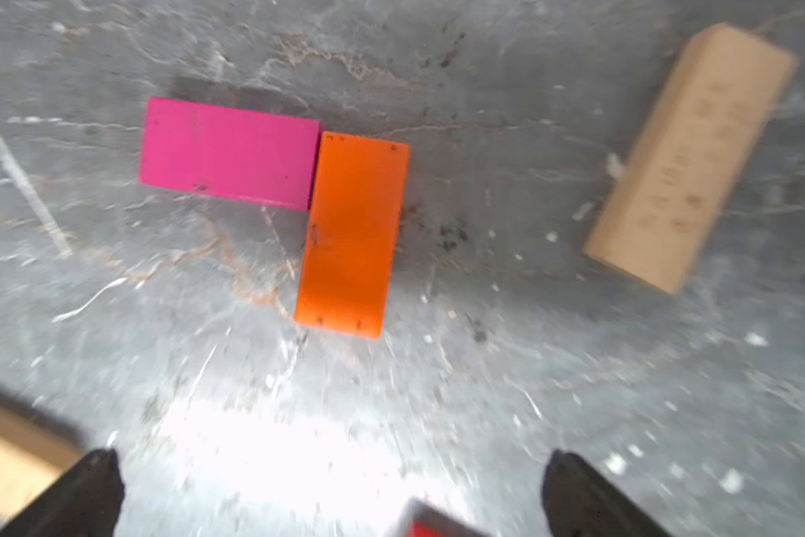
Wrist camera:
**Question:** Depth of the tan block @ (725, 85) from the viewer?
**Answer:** ~13.8 centimetres

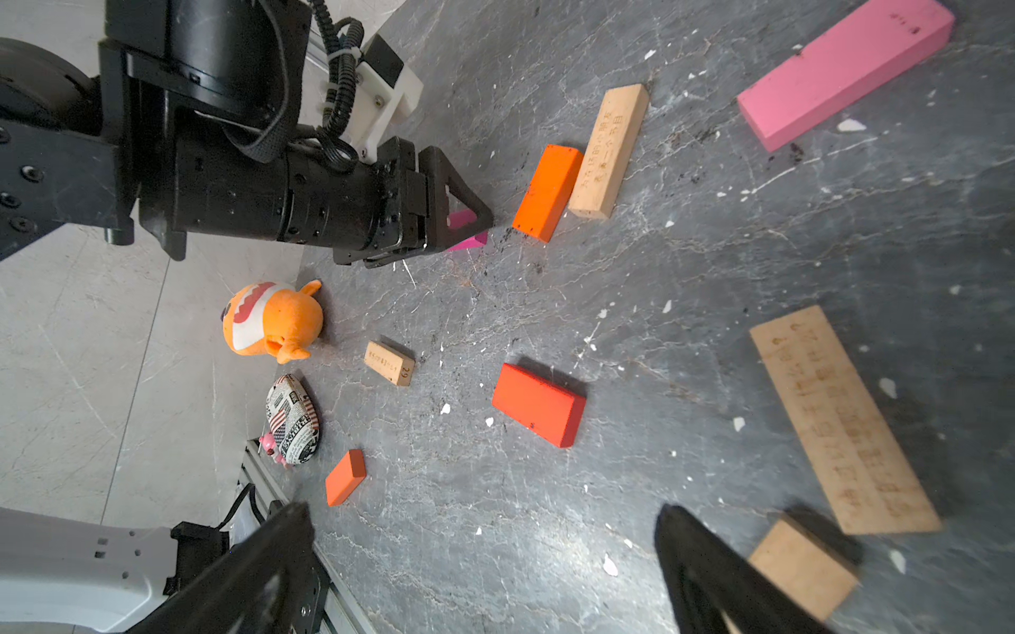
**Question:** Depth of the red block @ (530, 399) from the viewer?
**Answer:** ~22.9 centimetres

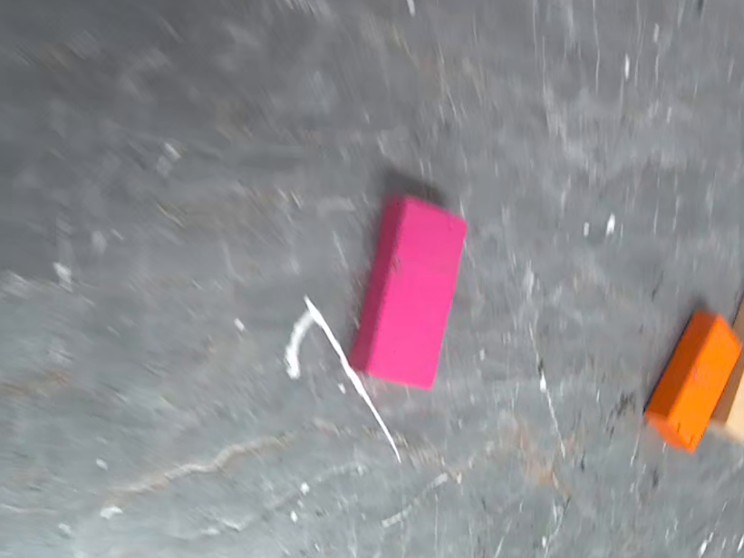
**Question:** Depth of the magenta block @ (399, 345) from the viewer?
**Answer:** ~21.6 centimetres

